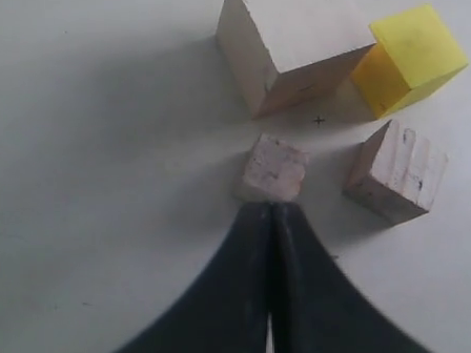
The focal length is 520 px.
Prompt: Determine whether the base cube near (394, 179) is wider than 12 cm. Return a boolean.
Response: False

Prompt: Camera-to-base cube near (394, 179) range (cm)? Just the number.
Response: 35.5

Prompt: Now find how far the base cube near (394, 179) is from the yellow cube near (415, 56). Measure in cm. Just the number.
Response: 9.7

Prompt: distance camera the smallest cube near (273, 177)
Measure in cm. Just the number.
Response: 34.5

